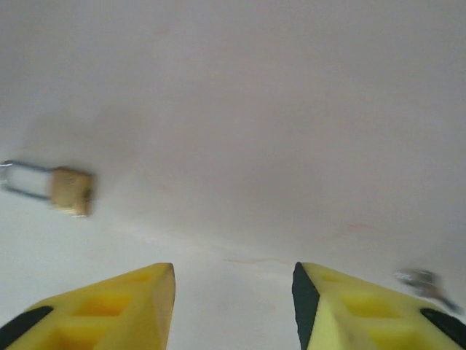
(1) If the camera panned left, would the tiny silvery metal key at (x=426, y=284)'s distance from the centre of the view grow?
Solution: yes
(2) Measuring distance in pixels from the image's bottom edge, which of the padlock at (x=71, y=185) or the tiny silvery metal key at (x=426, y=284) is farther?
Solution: the padlock
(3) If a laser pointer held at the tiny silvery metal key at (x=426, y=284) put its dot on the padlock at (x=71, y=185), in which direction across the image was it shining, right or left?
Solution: left
